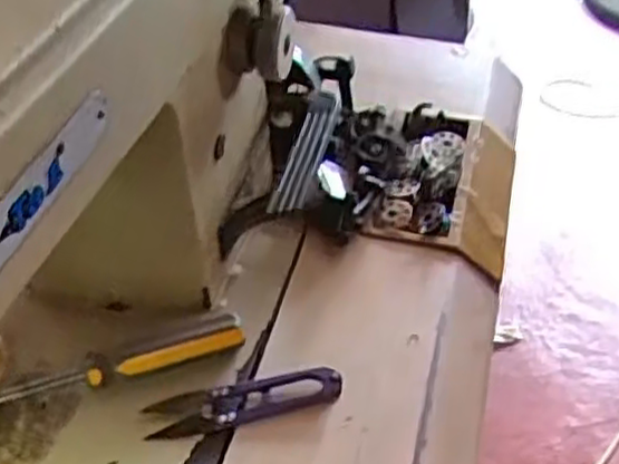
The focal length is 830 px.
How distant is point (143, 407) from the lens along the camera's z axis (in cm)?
43.1

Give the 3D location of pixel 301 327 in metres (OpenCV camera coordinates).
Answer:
(-0.004, 0.054, 0.472)

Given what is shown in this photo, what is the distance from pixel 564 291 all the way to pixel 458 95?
3.374ft

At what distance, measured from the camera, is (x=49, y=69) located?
0.945ft

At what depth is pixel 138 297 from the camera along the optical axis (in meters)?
0.476

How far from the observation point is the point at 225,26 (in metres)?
0.430

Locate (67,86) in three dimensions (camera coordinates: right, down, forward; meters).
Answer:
(-0.086, -0.052, 0.298)

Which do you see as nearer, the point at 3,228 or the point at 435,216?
the point at 3,228

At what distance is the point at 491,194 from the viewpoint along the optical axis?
57.1 centimetres

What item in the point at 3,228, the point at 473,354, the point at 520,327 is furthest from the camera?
the point at 520,327

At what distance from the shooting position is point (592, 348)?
147.4 cm

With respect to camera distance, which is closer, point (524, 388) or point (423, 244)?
point (423, 244)

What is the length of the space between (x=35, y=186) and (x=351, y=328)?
23.5cm

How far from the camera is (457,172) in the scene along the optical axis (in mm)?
576

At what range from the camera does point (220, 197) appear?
1.533ft

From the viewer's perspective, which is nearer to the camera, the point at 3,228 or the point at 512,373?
the point at 3,228

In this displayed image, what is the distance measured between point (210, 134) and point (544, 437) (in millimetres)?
1042

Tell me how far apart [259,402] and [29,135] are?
207mm

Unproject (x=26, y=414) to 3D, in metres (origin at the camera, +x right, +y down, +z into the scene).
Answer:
(-0.145, 0.094, 0.430)

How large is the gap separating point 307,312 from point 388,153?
149 mm

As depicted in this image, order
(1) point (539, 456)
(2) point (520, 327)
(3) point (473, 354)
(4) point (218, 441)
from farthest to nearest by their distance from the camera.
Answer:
(2) point (520, 327) > (1) point (539, 456) > (3) point (473, 354) > (4) point (218, 441)

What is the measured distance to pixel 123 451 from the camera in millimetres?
414

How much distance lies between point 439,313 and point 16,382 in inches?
9.32
